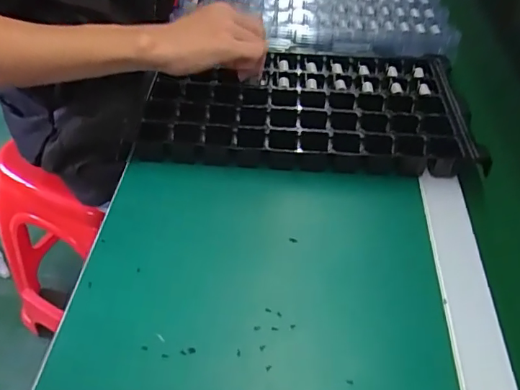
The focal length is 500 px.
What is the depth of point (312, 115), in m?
0.543
